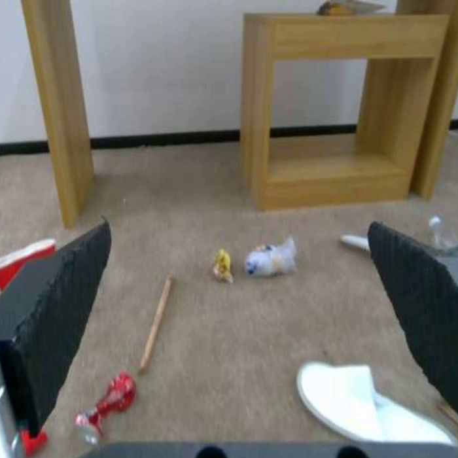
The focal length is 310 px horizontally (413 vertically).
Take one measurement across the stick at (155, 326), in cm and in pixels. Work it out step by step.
Real size ≈ 24.6 cm
Edges: (140, 374), (171, 275)
Apparent size = sqrt((171 - 140)^2 + (374 - 275)^2) = 104 px
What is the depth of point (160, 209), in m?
1.166
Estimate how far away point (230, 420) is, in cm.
58.4
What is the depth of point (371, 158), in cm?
125.6
